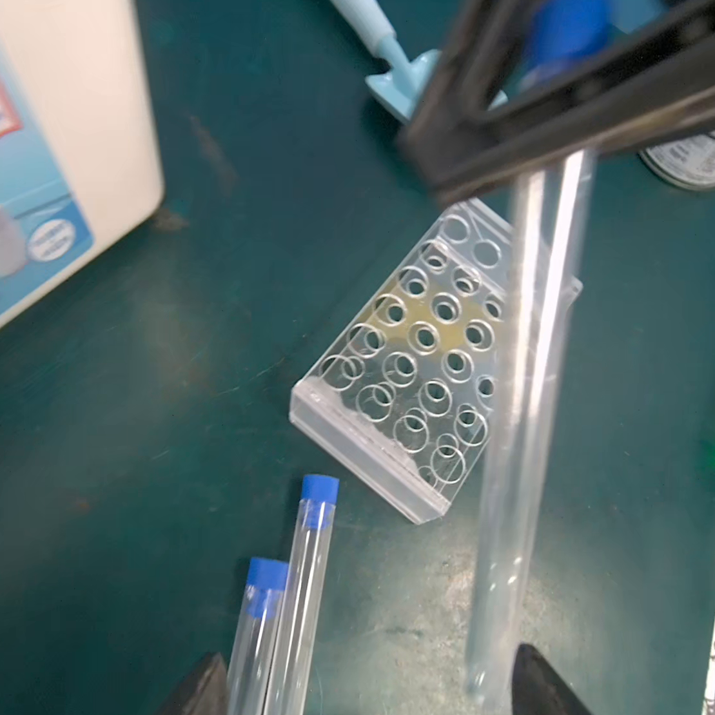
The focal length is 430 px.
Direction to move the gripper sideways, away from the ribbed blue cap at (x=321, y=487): right.
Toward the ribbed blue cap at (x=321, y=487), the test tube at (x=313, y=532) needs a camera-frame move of 0.004 m to the right, 0.018 m up and 0.002 m back.
